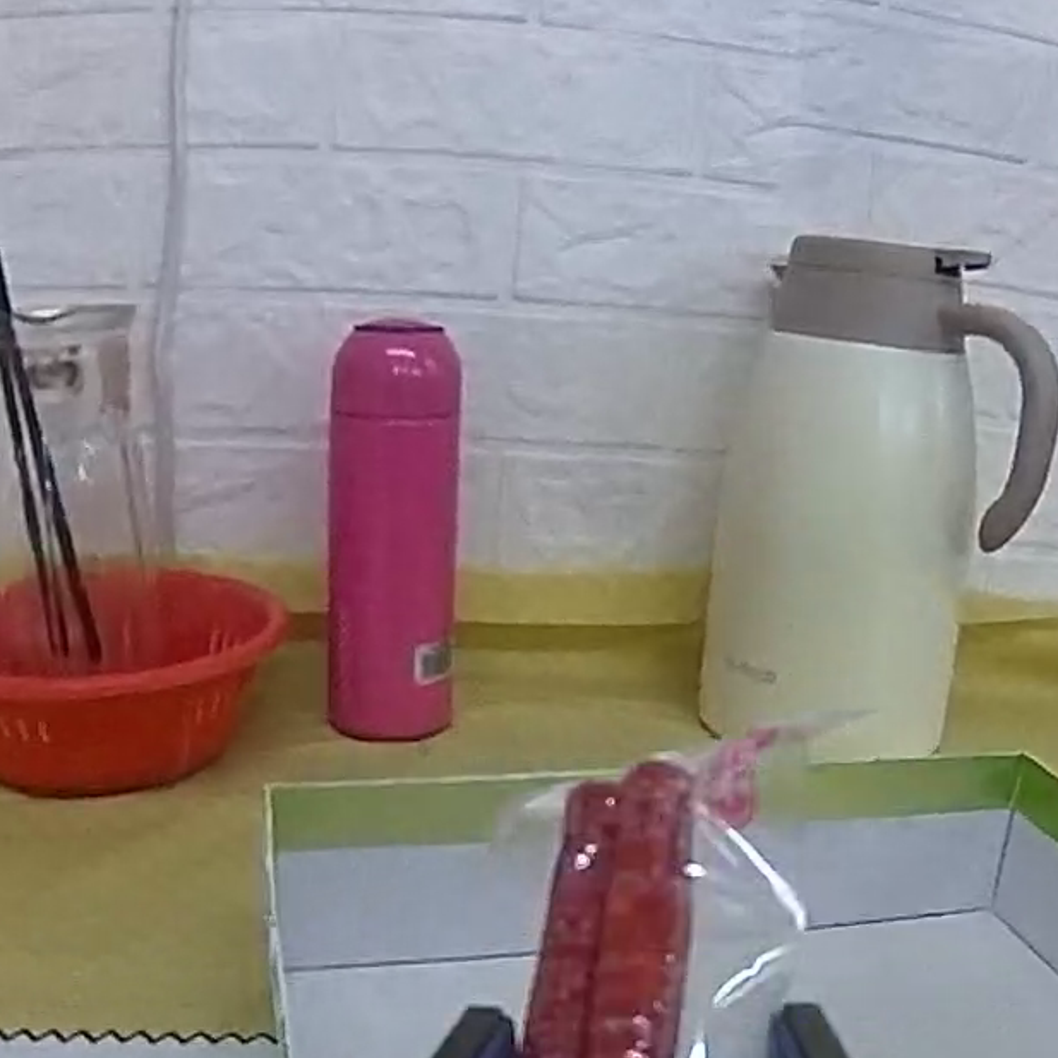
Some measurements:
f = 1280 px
Input: Is the cream thermos jug most distant from the left or right edge of the photo?
Output: left
Input: If the cream thermos jug's image x-coordinate (increasing rightward) were mistakenly reported using the pink flask's, would the value be too small or too large?
Output: too small
